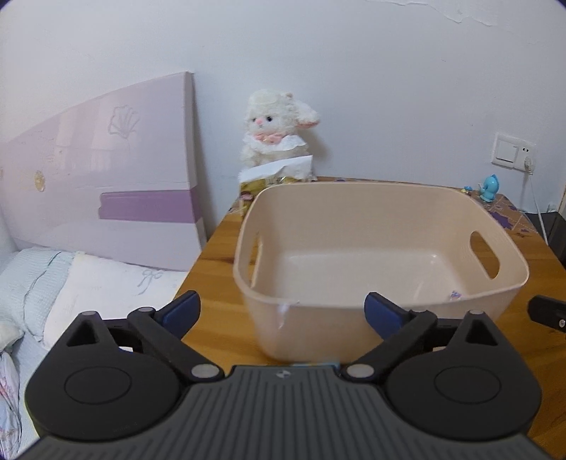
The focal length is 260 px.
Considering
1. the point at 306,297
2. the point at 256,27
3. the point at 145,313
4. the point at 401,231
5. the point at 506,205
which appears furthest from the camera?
the point at 506,205

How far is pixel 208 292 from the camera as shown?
0.356 meters

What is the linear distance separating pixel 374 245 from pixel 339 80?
38.9 centimetres

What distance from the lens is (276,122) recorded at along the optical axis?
500 millimetres

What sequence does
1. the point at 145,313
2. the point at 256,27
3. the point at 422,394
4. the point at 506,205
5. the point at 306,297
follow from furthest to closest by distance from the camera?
the point at 506,205
the point at 256,27
the point at 306,297
the point at 145,313
the point at 422,394

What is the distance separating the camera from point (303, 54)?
1.642ft

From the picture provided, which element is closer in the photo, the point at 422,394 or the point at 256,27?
the point at 422,394

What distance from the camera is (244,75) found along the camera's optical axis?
0.545 meters

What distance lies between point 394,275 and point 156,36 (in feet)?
2.531

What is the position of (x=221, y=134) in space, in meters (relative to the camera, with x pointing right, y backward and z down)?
(-0.162, -0.638, -0.246)

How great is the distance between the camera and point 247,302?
20.5 cm

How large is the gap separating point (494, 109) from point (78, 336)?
2.660 ft

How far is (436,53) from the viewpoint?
43.4 cm

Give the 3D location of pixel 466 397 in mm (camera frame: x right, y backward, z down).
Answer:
(42, -41, 39)

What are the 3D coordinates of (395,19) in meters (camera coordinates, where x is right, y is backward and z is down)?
(0.249, -0.411, -0.473)

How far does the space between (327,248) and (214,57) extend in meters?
0.517

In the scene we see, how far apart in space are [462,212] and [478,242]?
154 mm

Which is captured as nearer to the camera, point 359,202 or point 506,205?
point 359,202

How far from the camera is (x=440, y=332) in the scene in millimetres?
82

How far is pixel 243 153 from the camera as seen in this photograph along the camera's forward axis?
1.758ft

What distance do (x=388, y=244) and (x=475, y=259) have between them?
140 mm

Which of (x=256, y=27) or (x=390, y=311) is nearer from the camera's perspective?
(x=390, y=311)

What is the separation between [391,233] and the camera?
0.376m
